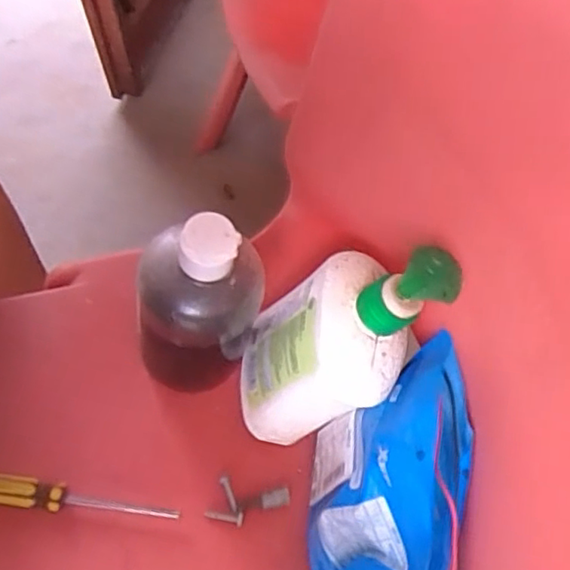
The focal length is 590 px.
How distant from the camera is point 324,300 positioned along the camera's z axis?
334 millimetres

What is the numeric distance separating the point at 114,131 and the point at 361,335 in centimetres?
76.8

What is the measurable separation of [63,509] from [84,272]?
0.172 m

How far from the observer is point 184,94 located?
3.409 ft

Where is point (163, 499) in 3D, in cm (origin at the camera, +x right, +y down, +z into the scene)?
(-8.0, 14.1, 38.7)

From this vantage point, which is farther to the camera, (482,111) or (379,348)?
(379,348)

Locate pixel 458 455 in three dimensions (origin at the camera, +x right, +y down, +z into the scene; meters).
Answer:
(0.090, 0.089, 0.306)

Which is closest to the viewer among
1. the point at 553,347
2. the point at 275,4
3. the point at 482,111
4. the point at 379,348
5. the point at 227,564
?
the point at 553,347

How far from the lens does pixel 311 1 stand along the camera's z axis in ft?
2.048

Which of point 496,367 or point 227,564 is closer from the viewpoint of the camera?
point 496,367

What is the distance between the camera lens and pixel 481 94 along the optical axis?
280 millimetres

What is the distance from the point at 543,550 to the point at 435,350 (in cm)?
12.5

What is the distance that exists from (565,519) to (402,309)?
12.1 cm

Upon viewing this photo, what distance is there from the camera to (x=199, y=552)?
36.8cm

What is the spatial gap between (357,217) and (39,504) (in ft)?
0.879

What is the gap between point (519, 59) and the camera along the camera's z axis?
9.94 inches

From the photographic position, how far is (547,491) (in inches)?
9.42

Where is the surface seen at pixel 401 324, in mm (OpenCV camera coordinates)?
(62, 21, 314)

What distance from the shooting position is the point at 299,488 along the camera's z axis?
15.55 inches

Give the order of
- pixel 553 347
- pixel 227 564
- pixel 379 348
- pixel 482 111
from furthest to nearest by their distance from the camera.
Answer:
pixel 227 564 → pixel 379 348 → pixel 482 111 → pixel 553 347

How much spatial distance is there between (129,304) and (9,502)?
15.6cm

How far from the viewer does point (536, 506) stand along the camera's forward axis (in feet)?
0.797
